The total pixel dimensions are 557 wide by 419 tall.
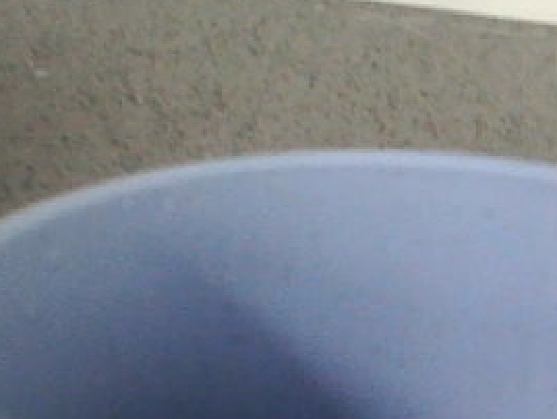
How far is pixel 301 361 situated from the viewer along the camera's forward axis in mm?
121

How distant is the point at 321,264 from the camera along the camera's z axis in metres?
0.119

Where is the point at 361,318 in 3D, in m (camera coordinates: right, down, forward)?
(0.010, 0.013, 0.121)

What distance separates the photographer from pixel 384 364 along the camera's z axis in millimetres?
122

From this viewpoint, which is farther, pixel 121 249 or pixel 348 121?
pixel 348 121

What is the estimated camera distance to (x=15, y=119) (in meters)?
0.338

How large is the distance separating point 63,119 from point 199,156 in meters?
0.048

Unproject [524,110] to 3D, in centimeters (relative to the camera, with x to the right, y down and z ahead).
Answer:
(8.3, -3.3, 33.9)

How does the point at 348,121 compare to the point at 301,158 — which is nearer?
the point at 301,158

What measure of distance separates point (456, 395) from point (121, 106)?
240 mm

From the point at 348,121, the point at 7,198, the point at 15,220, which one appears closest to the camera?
the point at 15,220

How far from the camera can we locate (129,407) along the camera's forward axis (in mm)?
111

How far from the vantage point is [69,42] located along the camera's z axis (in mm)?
375

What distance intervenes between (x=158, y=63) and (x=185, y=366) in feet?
0.858

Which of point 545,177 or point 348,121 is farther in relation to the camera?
point 348,121

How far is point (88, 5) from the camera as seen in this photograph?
1.303 ft

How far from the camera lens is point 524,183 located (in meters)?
0.115

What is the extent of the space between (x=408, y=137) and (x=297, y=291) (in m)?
0.216

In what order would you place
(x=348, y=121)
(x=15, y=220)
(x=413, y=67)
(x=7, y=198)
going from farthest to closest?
(x=413, y=67) > (x=348, y=121) > (x=7, y=198) > (x=15, y=220)

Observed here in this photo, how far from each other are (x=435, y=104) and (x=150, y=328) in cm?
24.7

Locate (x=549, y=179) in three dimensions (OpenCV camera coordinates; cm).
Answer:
(3.1, -0.4, 11.4)

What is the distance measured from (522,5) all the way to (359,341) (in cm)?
29.6

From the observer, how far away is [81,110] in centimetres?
34.2
